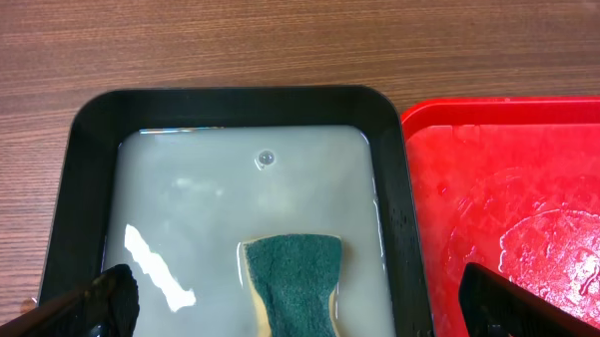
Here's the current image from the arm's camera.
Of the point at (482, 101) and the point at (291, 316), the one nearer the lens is the point at (291, 316).
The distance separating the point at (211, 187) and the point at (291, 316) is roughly 3.7 in.
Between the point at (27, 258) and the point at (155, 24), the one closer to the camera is the point at (27, 258).
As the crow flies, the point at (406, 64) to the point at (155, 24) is 7.9 in.
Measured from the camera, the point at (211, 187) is 8.3 in away.
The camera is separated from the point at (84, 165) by 7.2 in.
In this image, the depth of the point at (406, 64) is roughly 10.0 in.
